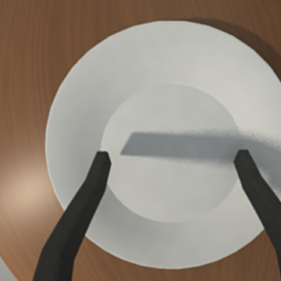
Operator: Tell me the distance from the camera to the plate @ column 171, row 141.
Robot: It's roughly 4.9 inches from the lens.
Operator: Based on this photo, what's the distance between the spot at pixel column 68, row 123 and the plate @ column 171, row 141?
Robot: I get 3.2 inches.
Operator: I need to know which is nearer the camera, the spot at pixel column 231, row 55 or the spot at pixel column 68, row 123.
Robot: The spot at pixel column 231, row 55 is closer.
